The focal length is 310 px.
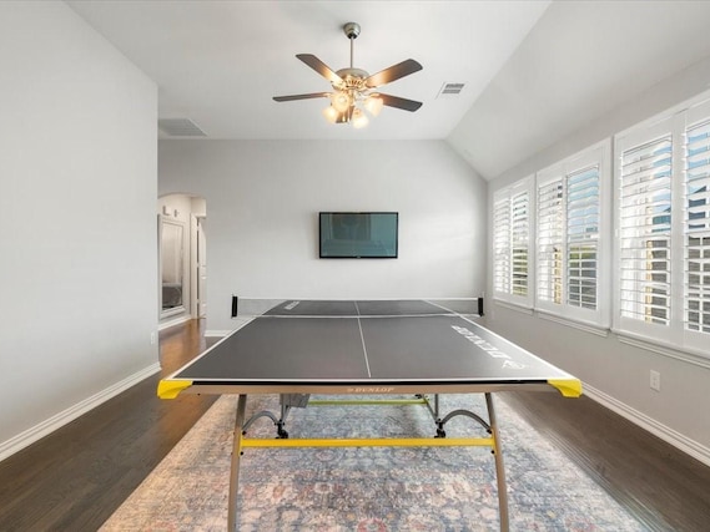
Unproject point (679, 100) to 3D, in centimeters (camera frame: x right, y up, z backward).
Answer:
(204, 105, -200)

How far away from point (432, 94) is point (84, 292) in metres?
3.72

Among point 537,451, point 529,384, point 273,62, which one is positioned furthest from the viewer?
point 273,62

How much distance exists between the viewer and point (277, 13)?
225cm

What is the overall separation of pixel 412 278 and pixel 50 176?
160 inches

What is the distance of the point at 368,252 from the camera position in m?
4.73

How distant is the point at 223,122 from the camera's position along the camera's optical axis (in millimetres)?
4096

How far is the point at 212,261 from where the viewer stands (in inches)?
186

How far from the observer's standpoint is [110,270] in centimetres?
262

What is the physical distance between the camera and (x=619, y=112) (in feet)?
8.04

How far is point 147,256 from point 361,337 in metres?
2.51

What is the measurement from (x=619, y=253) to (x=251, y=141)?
464 cm

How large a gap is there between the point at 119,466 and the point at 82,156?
2187 mm

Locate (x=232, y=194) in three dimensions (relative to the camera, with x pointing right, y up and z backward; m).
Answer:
(-1.87, 1.09, -4.75)

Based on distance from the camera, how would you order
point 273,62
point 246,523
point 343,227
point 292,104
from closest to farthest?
point 246,523, point 273,62, point 292,104, point 343,227

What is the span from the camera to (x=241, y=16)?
2284 mm

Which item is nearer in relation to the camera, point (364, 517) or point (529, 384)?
point (529, 384)

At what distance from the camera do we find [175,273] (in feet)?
20.5

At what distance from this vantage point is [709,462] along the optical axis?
177 cm

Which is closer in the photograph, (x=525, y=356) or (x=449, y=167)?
(x=525, y=356)

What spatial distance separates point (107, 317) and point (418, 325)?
255 cm

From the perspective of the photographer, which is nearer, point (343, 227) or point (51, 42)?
point (51, 42)

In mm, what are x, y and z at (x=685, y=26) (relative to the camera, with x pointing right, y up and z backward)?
(1851, 1342, -1778)
